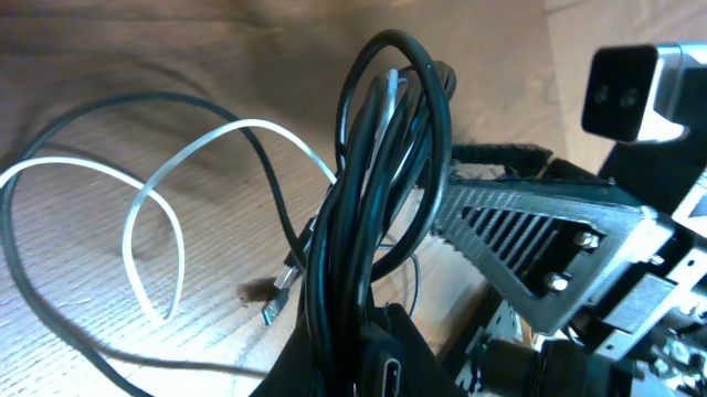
So which is further, the spot at pixel <621, 326> or the spot at pixel <91, 23>?
(A) the spot at pixel <91, 23>
(B) the spot at pixel <621, 326>
(A)
So which is further, the spot at pixel <20, 128> or the spot at pixel <210, 322>?
(A) the spot at pixel <210, 322>
(B) the spot at pixel <20, 128>
(A)
I'm wondering how far the spot at pixel <106, 231> is from the spot at pixel <621, 326>.
(A) 37 cm
(B) 56 cm
(C) 24 cm
(C)
From this vantage point, how far off is the spot at pixel <113, 32>?
(A) 19 cm
(B) 13 cm
(C) 28 cm
(A)
